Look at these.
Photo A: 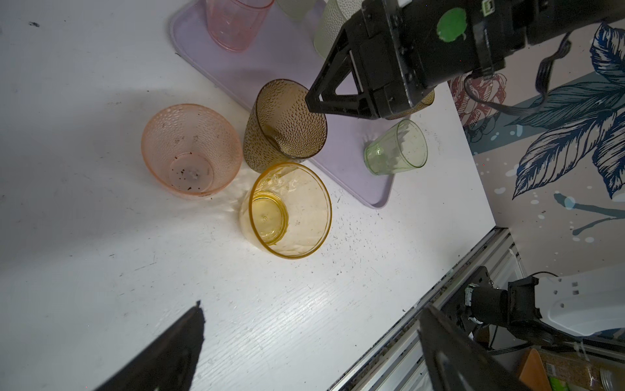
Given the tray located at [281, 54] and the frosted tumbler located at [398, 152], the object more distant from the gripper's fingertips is the tray.
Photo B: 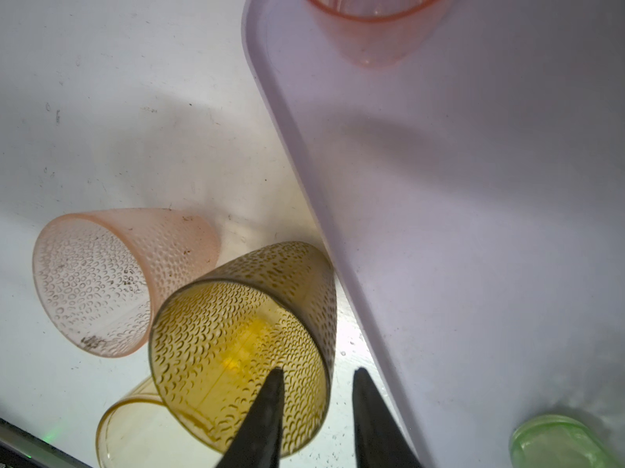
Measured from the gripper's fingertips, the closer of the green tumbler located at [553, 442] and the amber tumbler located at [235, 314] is the amber tumbler.
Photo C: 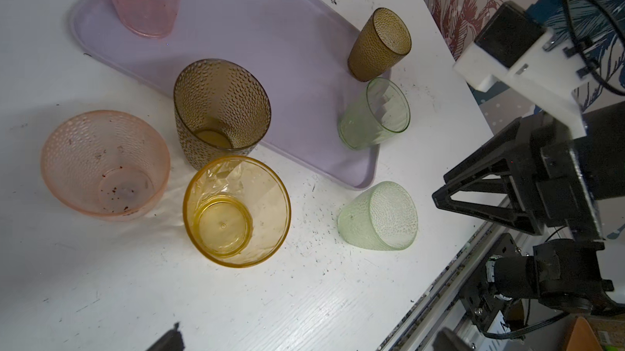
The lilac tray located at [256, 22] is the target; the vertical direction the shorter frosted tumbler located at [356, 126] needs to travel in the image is up.
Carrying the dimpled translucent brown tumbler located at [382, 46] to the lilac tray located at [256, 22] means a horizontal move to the left in the frame.
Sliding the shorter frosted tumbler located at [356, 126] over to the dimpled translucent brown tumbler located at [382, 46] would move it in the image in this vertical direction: up.
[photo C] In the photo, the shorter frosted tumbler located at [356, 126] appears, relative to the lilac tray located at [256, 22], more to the right.
